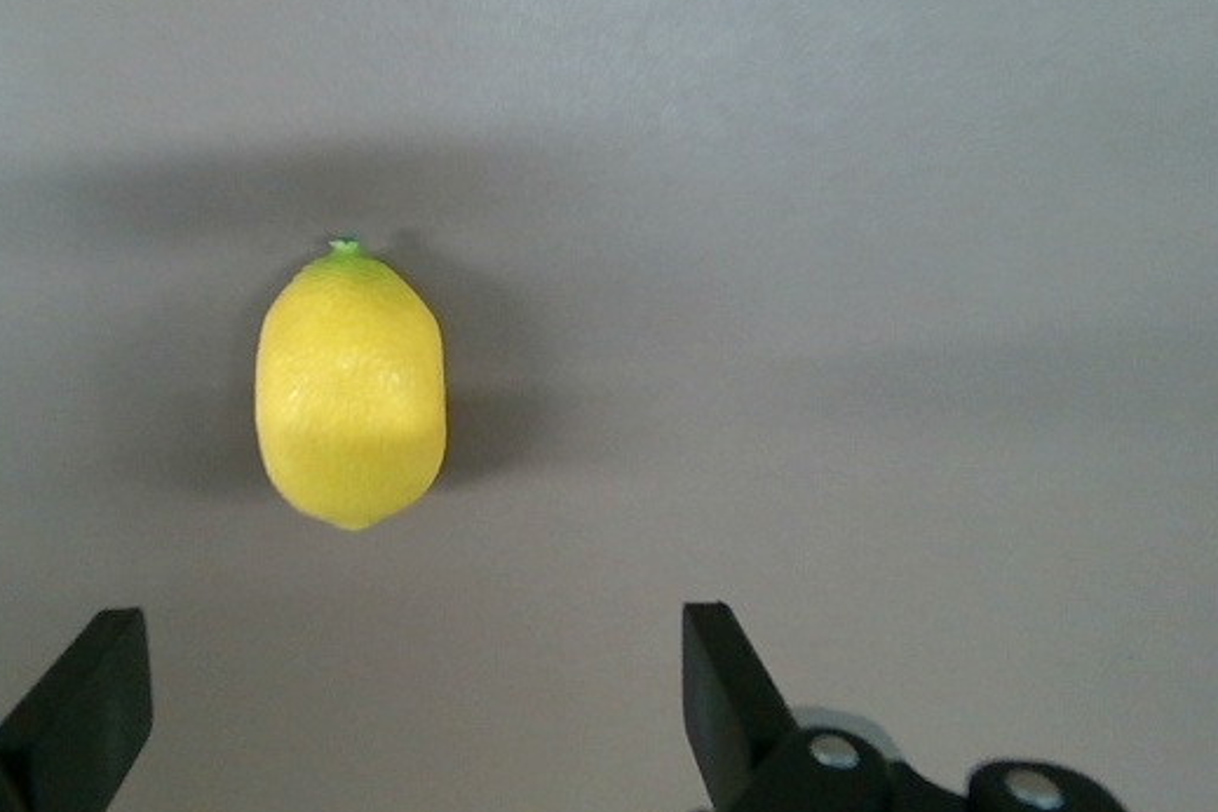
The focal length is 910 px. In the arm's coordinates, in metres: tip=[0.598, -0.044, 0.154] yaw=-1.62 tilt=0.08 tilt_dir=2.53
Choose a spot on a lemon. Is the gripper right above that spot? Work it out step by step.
Lemon: pixel (348, 411)
Where the gripper would land: (462, 373)
Gap right in the picture ≈ -0.030 m
Gap up in the picture ≈ 0.005 m (as if seen from straight overhead; perspective puts the point's pixel below the landing spot)
Picture right, in the arm's axes = (cos(yaw), sin(yaw)) = (cos(-1.62), sin(-1.62)) = (-0.049, -0.999)
Picture up, in the arm's axes = (-sin(yaw), cos(yaw)) = (0.999, -0.049)
Move = gap right × picture right + gap up × picture up = -0.030 × (-0.049, -0.999) + 0.005 × (0.999, -0.049) = (0.006, 0.030) m
New position = tip + move = (0.598, -0.044) + (0.006, 0.030) = (0.604, -0.014) m
Distance to move = √(0.006² + 0.030²) = 0.031 m
Lined up (within 0.02 m)? 0.031 ≥ 0.02, so no
